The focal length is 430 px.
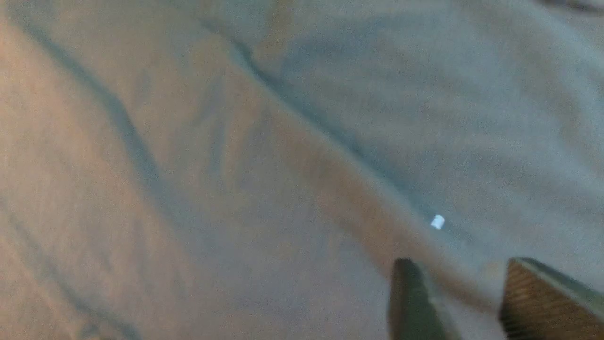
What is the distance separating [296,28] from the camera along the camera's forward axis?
268mm

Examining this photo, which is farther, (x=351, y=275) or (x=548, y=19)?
(x=548, y=19)

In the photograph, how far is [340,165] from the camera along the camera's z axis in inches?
9.64

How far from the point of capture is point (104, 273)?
230 mm

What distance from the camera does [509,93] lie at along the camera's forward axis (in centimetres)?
25.5

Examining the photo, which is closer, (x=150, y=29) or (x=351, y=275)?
(x=351, y=275)

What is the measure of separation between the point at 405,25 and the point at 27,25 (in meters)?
0.238

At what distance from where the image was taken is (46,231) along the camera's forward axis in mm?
236

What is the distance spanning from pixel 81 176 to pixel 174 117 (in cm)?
6.1

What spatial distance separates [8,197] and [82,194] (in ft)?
0.137

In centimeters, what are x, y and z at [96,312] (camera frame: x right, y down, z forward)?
(-11.2, 7.0, 22.4)

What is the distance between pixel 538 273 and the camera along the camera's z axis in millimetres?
99

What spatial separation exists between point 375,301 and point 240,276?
7.2cm

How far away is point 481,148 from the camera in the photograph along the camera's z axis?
24.7 centimetres

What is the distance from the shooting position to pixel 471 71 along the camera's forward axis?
0.260 m

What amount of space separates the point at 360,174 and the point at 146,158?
12.3 centimetres

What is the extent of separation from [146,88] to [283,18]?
0.309ft

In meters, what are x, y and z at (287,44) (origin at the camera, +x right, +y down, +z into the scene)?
(-0.014, -0.083, 0.265)

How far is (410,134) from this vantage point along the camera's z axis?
0.249 meters

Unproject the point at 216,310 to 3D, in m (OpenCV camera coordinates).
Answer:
(-0.049, 0.070, 0.225)
